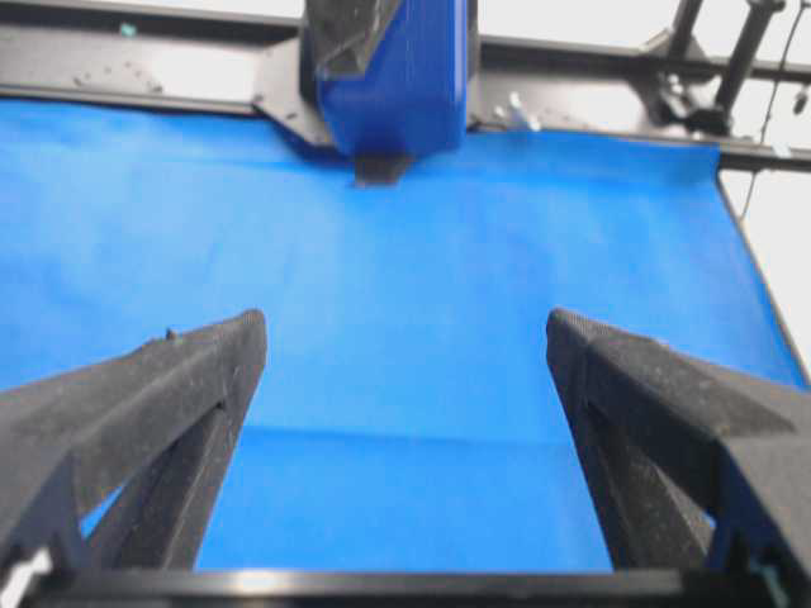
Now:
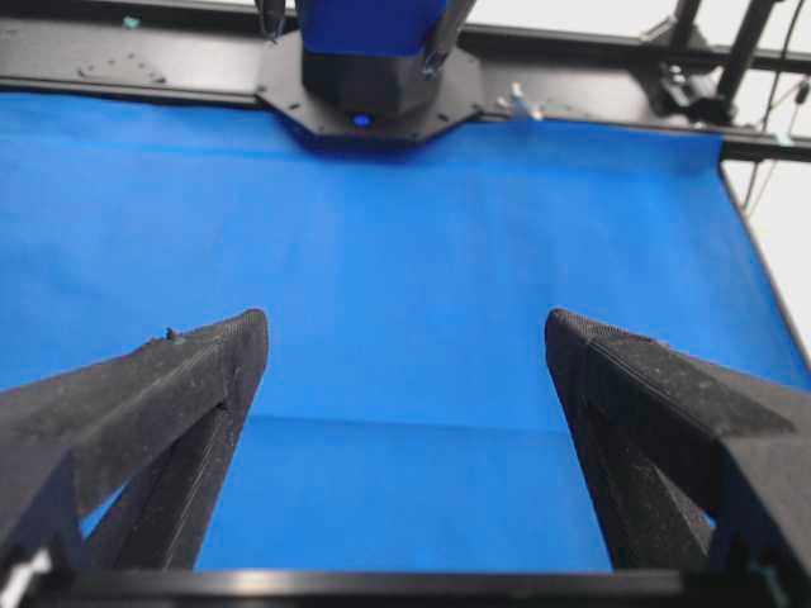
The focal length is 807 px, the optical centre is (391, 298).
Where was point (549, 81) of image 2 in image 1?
[547, 91]
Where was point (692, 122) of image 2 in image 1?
[690, 133]
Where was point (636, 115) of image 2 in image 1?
[635, 126]
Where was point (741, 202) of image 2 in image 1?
[739, 212]
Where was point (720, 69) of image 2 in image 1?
[718, 79]
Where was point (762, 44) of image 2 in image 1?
[760, 55]
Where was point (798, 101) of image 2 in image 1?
[796, 112]
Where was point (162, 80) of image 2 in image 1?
[159, 89]
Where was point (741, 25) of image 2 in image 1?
[740, 36]
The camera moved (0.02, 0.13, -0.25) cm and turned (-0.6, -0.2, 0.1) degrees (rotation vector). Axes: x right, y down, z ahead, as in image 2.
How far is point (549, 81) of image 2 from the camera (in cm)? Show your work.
In image 1: (547, 91)
Lens distortion: small
Corrected for the turn = (547, 91) rotated by (0.6, 0.2, -0.1) degrees = (550, 82)
Shift in x = 550 − 549 = 1 px, too small to triangulate
Estimated depth ≈ 78.8 cm
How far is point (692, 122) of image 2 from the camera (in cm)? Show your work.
In image 1: (690, 133)
Lens distortion: small
Corrected for the turn = (690, 133) rotated by (0.6, 0.2, -0.1) degrees = (694, 123)
Shift in x = 694 − 692 = 2 px, too small to triangulate
Estimated depth ≈ 76.2 cm
